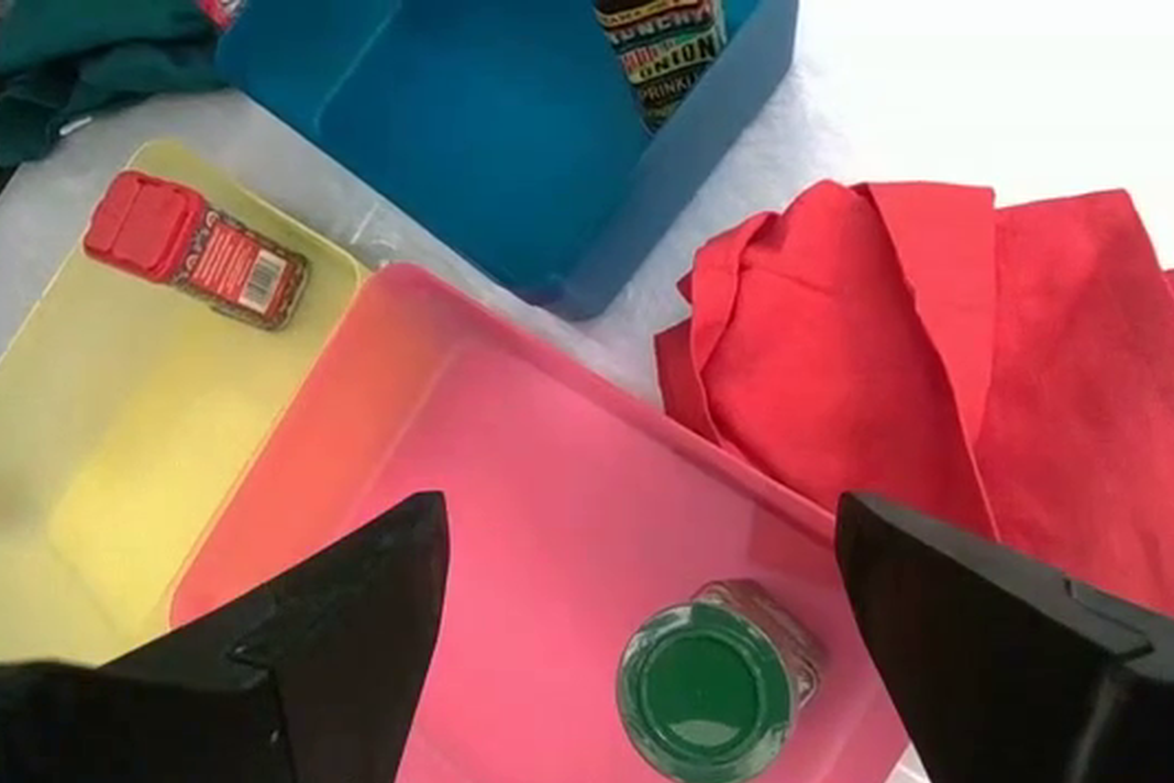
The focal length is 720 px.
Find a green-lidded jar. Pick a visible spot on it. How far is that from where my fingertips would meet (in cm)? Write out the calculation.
Where the fingertips would meet: at (648, 521), depth ≈ 10.9 cm
Green-lidded jar: at (720, 680), depth ≈ 17.6 cm
Forward = object depth − fingertip depth = 17.6 − 10.9 = 6.7 cm
Right of the fingertips ≈ 2.4 cm
Down from the fingertips ≈ 5.1 cm
Distance = √(forward² + right² + down²) = √(6.7² + 2.4² + 5.1²) = 8.8 cm
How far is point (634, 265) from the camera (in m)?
0.32
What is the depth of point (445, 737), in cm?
31.3
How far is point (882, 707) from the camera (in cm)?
25.5
